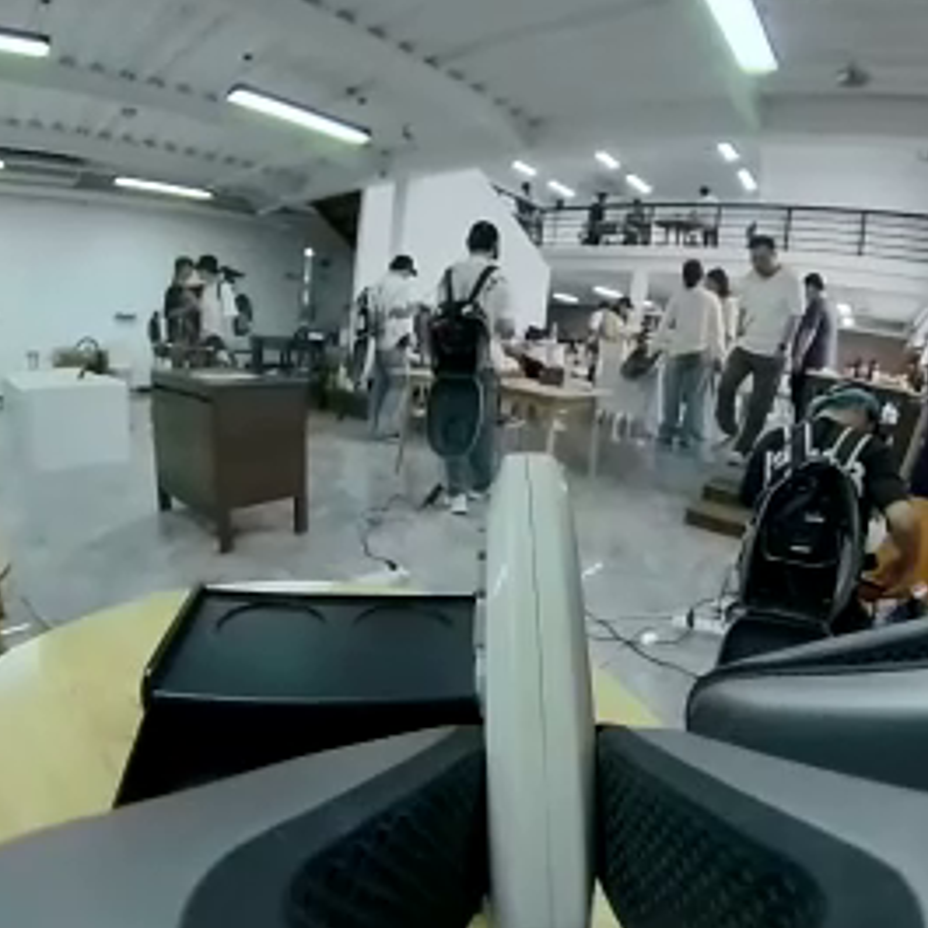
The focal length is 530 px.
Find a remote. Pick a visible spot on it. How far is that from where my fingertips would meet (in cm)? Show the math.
Where the fingertips would meet: at (572, 723), depth ≈ 11.0 cm
Remote: at (537, 702), depth ≈ 10.2 cm
Forward = object depth - fingertip depth = 10.2 - 11.0 = -0.8 cm
Right of the fingertips ≈ -0.8 cm
Down from the fingertips ≈ -0.9 cm
Straight-line distance = √(forward² + right² + down²) = √((-0.8)² + (-0.8)² + (-0.9)²) = 1.4 cm
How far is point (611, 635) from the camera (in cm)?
201.5
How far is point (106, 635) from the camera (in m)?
0.44
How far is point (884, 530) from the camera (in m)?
1.43
